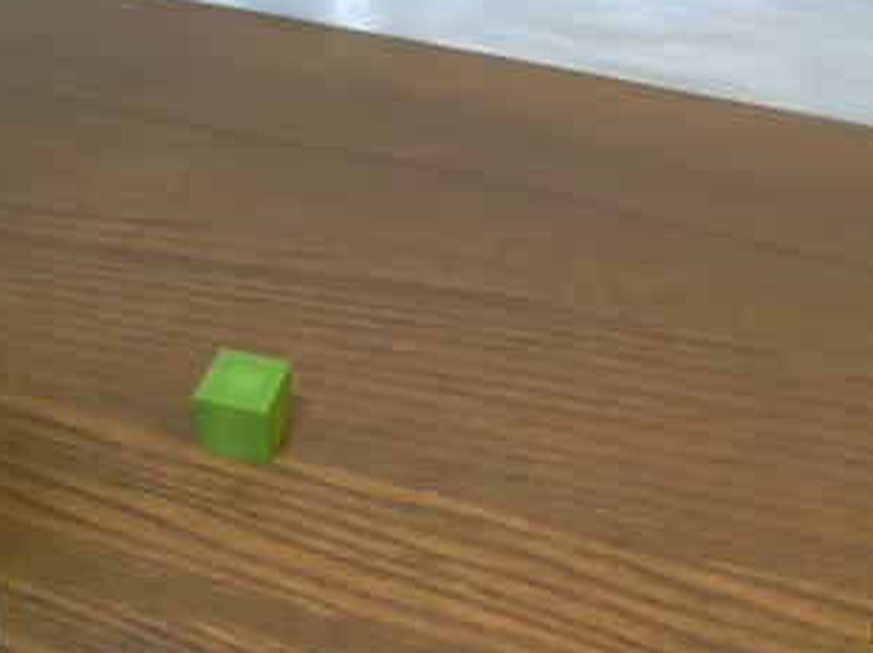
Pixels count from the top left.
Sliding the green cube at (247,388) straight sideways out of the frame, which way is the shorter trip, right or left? left
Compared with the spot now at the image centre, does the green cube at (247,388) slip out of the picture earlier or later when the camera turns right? earlier
